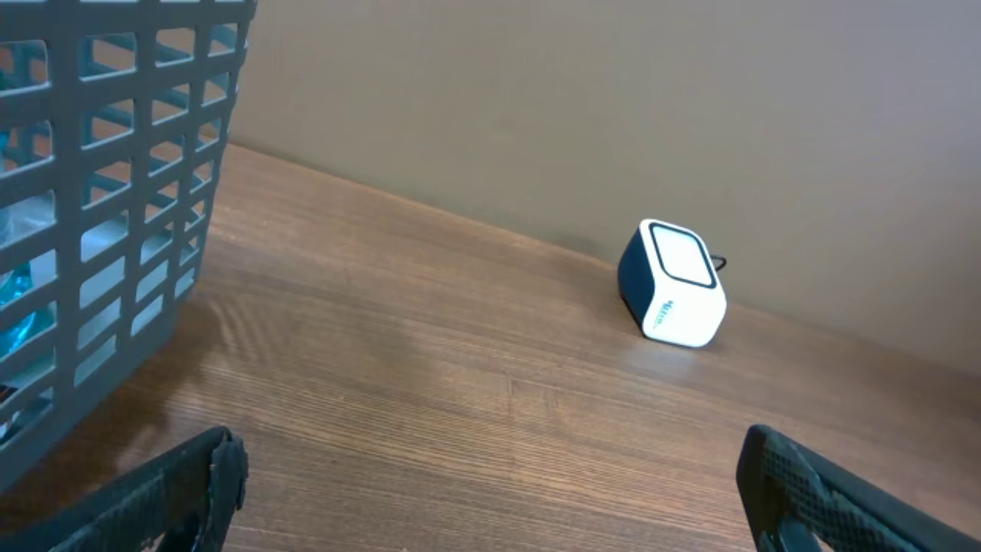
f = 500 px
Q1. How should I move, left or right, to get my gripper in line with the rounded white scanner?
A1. right

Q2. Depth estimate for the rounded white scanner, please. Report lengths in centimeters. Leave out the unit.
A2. 49.8

